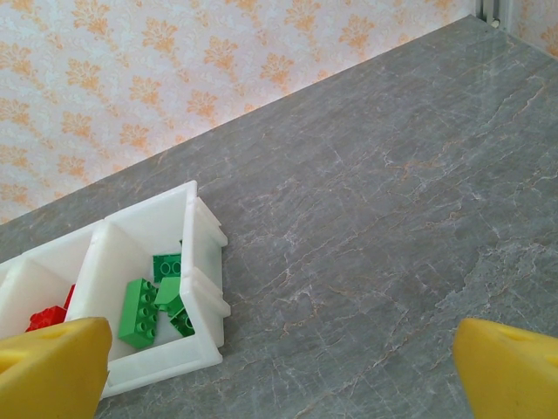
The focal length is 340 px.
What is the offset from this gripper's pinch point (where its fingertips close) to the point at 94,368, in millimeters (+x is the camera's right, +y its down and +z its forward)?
(-48, 6, -8)

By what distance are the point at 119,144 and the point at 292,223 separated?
41.9 centimetres

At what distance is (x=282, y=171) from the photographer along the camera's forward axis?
17.72 inches

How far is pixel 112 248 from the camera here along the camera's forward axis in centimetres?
36.6

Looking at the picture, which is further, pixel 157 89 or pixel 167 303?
pixel 157 89

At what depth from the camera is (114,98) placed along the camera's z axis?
57.1cm

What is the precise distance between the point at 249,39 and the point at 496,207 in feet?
1.41

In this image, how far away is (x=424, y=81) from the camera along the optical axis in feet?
1.51

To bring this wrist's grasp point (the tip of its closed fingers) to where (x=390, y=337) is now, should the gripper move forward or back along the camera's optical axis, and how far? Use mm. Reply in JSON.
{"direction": "forward", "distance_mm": 173}

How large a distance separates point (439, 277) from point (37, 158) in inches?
27.38

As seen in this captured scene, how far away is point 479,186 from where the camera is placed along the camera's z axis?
1.061ft

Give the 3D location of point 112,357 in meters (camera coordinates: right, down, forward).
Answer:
(-0.158, 0.140, 0.313)

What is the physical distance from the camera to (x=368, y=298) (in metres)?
0.29

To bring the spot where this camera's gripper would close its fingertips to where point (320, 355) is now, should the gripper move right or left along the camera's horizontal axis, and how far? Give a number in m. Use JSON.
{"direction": "right", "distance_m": 0.031}

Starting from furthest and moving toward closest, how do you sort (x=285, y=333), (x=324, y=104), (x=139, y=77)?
(x=139, y=77) → (x=324, y=104) → (x=285, y=333)

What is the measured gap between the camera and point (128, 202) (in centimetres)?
54.7

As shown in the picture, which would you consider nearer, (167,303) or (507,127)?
(167,303)

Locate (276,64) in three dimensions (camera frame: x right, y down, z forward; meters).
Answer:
(-0.010, -0.238, 0.568)

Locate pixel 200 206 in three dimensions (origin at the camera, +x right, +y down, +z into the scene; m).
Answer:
(-0.085, 0.000, 0.352)

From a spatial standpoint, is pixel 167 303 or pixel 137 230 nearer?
pixel 167 303

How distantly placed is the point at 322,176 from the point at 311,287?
0.484 ft

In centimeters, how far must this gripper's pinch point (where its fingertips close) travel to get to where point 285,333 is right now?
22.2

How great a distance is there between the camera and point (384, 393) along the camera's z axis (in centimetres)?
24.4

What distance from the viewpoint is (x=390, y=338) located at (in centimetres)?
26.6

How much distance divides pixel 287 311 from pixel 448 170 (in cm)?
21.6

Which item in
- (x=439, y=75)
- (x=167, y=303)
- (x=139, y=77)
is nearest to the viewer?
(x=167, y=303)

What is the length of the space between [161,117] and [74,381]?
586mm
